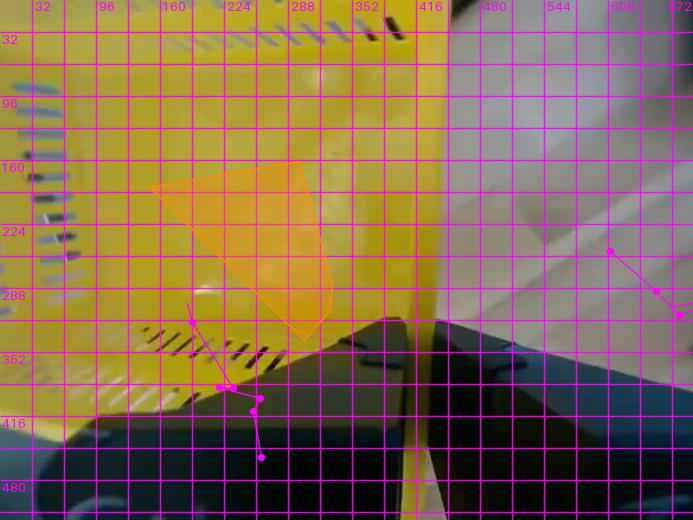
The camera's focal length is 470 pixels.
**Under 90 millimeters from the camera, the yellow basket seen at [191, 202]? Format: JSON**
{"estimate": false}

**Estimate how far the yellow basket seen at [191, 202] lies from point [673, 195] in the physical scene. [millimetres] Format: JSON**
{"estimate_mm": 249}

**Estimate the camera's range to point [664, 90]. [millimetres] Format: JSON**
{"estimate_mm": 247}

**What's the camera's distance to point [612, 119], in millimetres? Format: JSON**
{"estimate_mm": 256}

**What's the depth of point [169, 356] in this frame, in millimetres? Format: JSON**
{"estimate_mm": 180}

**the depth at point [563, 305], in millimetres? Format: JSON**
{"estimate_mm": 266}

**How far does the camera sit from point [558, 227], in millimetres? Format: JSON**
{"estimate_mm": 267}

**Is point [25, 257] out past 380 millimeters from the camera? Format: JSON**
{"estimate": false}

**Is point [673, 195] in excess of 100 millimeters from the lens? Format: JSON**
{"estimate": true}

